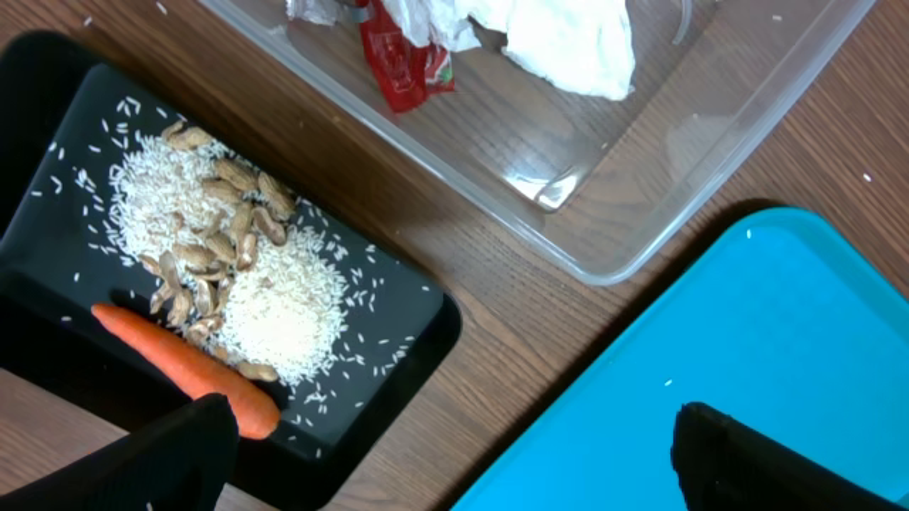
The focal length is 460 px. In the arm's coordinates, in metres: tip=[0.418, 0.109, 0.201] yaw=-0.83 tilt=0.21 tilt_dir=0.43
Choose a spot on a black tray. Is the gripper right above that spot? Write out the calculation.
Black tray: at (64, 91)
Going straight down, the gripper lands at: (434, 227)
Error right in the picture ~ -0.207 m
Error up in the picture ~ 0.080 m
Picture right, in the arm's axes = (cos(yaw), sin(yaw)) = (cos(-0.83), sin(-0.83)) = (0.675, -0.738)
Picture up, in the arm's axes = (-sin(yaw), cos(yaw)) = (0.738, 0.675)
Move = error right * picture right + error up * picture up = -0.207 * (0.675, -0.738) + 0.080 * (0.738, 0.675) = (-0.081, 0.207) m
Goal = tip + move = (0.418, 0.109) + (-0.081, 0.207) = (0.337, 0.316) m
Distance to move = sqrt((-0.081)**2 + 0.207**2) = 0.222 m
Lined up (within 0.02 m)? 0.222 >= 0.02, so no
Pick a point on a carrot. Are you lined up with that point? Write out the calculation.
Carrot: at (196, 374)
Going straight down, the gripper lands at: (434, 227)
Error right in the picture ~ -0.153 m
Error up in the picture ~ -0.092 m
Picture right, in the arm's axes = (cos(yaw), sin(yaw)) = (cos(-0.83), sin(-0.83)) = (0.675, -0.738)
Picture up, in the arm's axes = (-sin(yaw), cos(yaw)) = (0.738, 0.675)
Move = error right * picture right + error up * picture up = -0.153 * (0.675, -0.738) + (-0.092) * (0.738, 0.675) = (-0.171, 0.051) m
Goal = tip + move = (0.418, 0.109) + (-0.171, 0.051) = (0.247, 0.160) m
Distance to move = sqrt((-0.171)**2 + 0.051**2) = 0.178 m
Lined up (within 0.02 m)? 0.178 >= 0.02, so no
